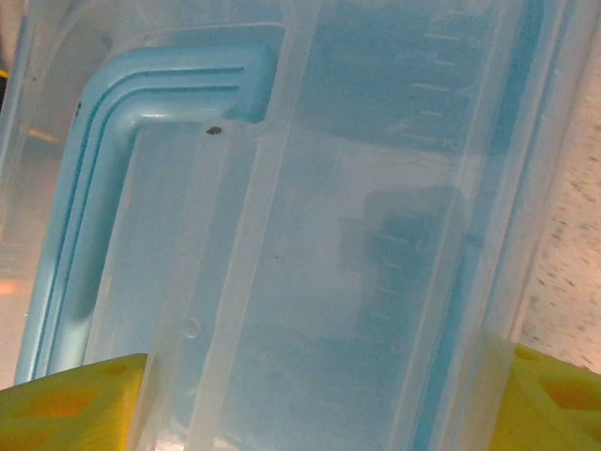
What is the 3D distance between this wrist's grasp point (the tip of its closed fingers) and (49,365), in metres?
0.143

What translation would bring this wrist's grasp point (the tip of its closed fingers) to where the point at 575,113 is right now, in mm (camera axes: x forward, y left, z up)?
(83, -131, 91)

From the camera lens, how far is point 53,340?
169mm

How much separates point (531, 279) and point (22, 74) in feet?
1.206

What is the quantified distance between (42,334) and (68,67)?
0.666ft

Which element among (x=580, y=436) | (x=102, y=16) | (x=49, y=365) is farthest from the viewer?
(x=102, y=16)

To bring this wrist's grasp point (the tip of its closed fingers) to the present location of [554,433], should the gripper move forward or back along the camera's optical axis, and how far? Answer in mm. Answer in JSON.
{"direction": "back", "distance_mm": 36}

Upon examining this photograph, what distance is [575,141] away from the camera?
0.176m

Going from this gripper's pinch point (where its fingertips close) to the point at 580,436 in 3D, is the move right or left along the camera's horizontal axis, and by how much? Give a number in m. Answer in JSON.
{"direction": "right", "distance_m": 0.040}

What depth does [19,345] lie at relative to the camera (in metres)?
0.269

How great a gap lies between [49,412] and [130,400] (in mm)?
14

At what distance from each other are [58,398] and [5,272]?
0.277m

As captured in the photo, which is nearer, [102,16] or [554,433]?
[554,433]

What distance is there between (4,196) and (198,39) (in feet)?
0.638

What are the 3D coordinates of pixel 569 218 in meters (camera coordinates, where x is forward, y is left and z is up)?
(0.175, -0.129, 0.005)

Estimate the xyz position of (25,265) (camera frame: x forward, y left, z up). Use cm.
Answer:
(27.0, 20.5, -2.7)

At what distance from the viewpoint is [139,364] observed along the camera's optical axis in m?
0.078

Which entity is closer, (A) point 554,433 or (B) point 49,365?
(A) point 554,433

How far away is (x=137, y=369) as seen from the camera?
0.077m

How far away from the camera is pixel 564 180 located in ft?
0.579

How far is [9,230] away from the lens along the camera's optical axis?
27.6 centimetres

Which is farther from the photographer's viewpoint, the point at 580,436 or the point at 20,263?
the point at 20,263

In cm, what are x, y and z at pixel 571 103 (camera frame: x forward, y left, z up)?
(17.5, -13.0, 6.0)

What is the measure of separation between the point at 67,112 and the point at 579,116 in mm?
321

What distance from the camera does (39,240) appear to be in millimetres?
267

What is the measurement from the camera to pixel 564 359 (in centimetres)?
17.3

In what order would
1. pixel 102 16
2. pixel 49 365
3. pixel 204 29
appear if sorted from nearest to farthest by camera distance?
pixel 49 365 < pixel 204 29 < pixel 102 16
